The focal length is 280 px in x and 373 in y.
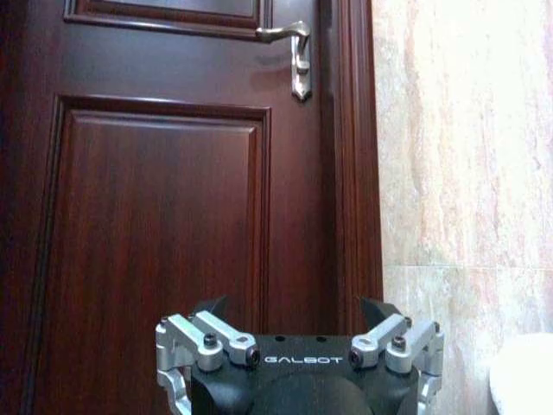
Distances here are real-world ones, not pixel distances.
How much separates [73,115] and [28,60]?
0.399 ft

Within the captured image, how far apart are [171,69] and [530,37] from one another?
77.3cm

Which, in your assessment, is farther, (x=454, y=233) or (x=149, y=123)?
(x=149, y=123)

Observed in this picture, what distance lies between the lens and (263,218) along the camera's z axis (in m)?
0.597

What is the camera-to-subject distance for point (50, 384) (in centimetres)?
51.4

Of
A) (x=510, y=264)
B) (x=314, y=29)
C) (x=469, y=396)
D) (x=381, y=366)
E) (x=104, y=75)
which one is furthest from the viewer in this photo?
(x=314, y=29)

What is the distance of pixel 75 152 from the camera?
1.856ft

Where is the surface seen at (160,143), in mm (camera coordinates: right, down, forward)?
(-252, -107, 589)

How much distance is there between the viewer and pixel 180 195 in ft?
1.906

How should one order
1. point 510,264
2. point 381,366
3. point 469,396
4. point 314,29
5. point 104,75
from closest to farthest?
point 381,366 < point 469,396 < point 510,264 < point 104,75 < point 314,29

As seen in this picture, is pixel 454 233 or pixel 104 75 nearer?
pixel 454 233

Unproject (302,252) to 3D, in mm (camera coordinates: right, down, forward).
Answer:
(46, 65, 597)

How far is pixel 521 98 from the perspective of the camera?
58.9 cm

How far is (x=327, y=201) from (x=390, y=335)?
43.5 cm

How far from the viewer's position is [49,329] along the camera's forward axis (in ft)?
1.716

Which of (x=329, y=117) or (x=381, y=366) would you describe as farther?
(x=329, y=117)

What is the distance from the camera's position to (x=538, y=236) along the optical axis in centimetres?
55.2

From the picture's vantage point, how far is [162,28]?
61.9cm

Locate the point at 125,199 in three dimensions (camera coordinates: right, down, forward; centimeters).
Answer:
(-31.2, -1.9, 56.7)

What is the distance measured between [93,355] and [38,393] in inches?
3.88

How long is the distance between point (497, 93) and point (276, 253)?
521 mm

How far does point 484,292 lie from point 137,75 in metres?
0.761

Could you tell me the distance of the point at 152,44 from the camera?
61.1cm
